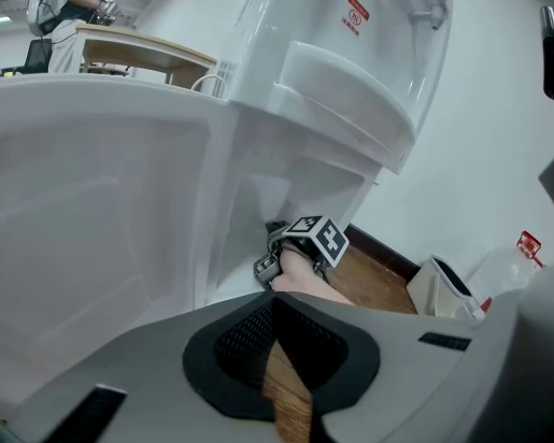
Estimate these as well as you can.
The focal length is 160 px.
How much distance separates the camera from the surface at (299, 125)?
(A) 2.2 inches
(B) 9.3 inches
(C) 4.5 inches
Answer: C
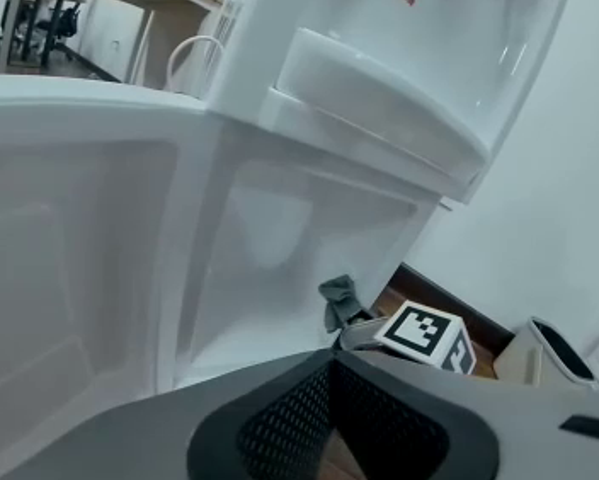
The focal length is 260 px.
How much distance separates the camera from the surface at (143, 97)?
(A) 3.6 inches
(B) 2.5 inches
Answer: A
